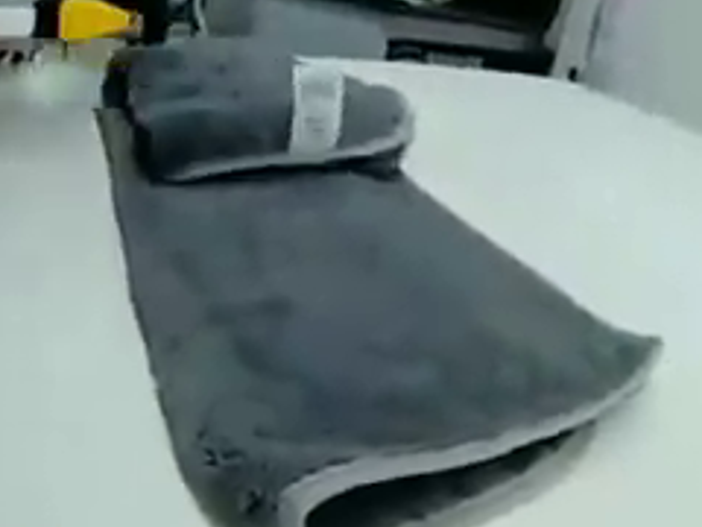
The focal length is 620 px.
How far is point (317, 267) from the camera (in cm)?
26.2
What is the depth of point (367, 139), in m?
0.363
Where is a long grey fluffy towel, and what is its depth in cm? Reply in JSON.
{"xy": [367, 373], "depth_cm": 20.0}
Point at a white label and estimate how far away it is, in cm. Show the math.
Position in the image: (317, 86)
Edge pixels: (315, 154), (319, 66)
Size in pixels = √((319 − 315)² + (154 − 66)²) = 88 px
Actual size ≈ 5.1 cm
Depth = focal length × actual size ÷ size in pixels = 620 × 5.1 ÷ 88 = 35.9 cm
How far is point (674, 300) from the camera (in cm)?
32.8
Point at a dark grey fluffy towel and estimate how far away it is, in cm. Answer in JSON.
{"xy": [212, 103], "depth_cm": 33.2}
